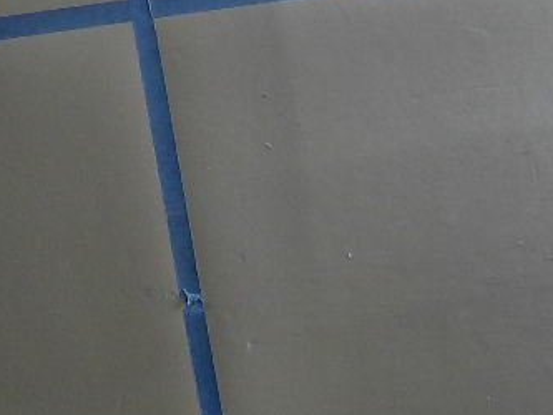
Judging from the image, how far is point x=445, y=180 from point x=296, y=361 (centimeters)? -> Approximately 11.1cm.
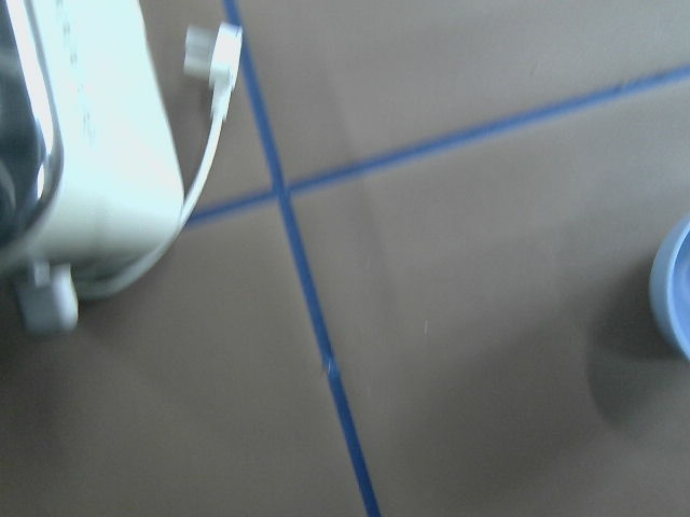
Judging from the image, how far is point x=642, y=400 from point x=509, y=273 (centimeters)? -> Approximately 13.6cm.
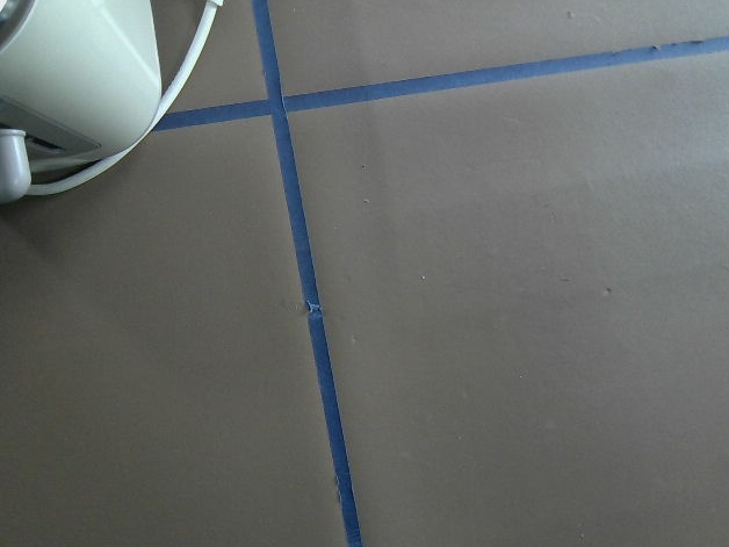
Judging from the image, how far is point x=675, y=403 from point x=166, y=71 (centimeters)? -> Approximately 41.3cm.
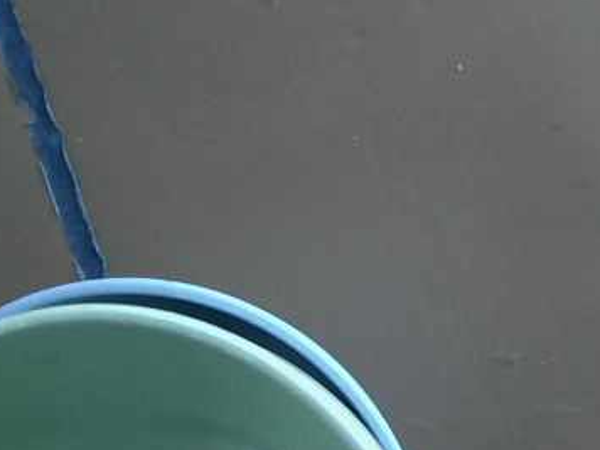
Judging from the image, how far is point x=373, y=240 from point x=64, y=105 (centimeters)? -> Approximately 10.3cm.
